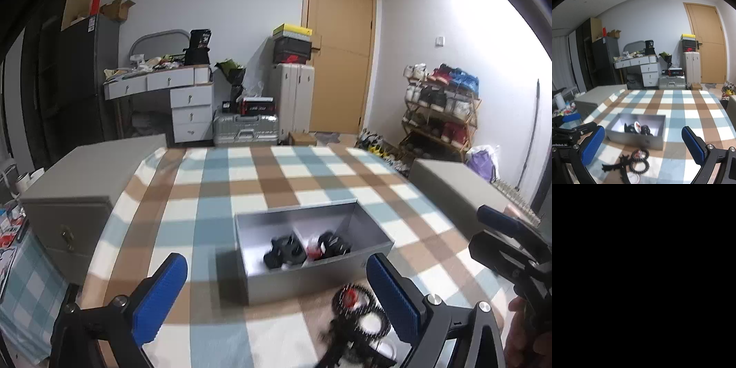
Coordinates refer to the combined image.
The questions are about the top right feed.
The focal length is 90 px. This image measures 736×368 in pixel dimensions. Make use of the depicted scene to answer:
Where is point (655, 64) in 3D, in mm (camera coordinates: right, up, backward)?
(230, 535, -1711)

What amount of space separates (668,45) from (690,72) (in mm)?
869

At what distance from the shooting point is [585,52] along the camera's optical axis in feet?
6.96

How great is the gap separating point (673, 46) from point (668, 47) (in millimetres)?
114

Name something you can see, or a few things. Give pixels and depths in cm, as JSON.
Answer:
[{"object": "round white disc", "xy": [633, 178], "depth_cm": 15.0}, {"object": "black spiky clip", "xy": [617, 165], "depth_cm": 18.3}]

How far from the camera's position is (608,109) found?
1.701 feet

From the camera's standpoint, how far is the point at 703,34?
1.50 metres

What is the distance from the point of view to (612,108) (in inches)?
20.28

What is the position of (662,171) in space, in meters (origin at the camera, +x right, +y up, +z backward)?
(0.046, -0.193, -0.159)

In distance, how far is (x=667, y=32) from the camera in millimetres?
1769

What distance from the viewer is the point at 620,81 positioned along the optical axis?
2.24 metres

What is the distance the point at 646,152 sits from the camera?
0.22 metres

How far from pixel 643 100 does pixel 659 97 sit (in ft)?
0.32

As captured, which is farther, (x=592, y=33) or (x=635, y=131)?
(x=592, y=33)

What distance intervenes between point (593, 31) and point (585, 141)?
9.184 ft

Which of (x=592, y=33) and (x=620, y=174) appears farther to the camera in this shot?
(x=592, y=33)

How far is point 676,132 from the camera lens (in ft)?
0.92

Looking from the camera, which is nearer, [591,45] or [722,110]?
[722,110]
